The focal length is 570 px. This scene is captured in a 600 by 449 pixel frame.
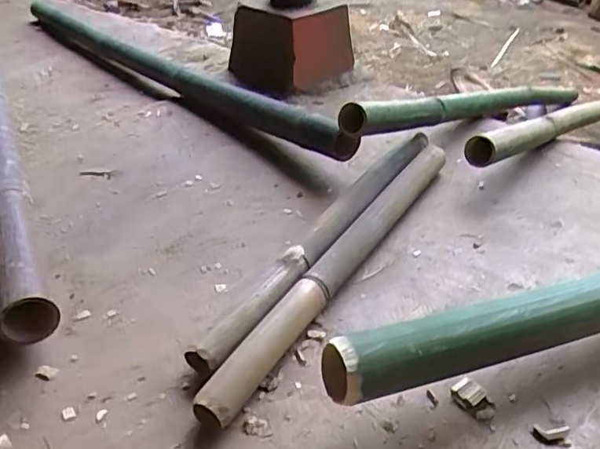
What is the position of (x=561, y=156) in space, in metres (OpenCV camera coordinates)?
(0.449, -0.117, 0.982)

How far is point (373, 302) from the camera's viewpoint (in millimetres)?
735

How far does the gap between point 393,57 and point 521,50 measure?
40.0 cm

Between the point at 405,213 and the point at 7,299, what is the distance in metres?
0.54

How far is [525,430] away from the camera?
59.2cm

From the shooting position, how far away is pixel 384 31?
1608 millimetres

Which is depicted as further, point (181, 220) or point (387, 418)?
point (181, 220)

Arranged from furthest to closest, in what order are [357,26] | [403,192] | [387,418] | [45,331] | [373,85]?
[357,26], [373,85], [403,192], [45,331], [387,418]

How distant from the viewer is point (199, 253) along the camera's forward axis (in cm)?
82.3

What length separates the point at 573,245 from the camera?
0.81 meters

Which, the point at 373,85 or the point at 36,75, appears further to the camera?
the point at 36,75

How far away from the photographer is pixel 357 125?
78.8 cm

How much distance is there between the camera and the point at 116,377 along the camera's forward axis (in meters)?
0.66

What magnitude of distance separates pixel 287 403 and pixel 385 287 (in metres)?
0.21

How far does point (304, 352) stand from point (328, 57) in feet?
1.91

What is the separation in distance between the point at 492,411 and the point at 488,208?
0.35m

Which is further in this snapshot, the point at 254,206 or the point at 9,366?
the point at 254,206

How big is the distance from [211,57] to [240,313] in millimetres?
765

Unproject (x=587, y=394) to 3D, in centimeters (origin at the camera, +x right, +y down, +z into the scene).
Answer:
(31.4, 18.6, 62.6)

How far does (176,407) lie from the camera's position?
0.62 m

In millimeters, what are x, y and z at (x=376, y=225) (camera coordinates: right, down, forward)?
(107, 2, 796)

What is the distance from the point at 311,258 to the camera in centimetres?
74.1

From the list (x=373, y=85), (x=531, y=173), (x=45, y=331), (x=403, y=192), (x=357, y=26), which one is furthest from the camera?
(x=357, y=26)
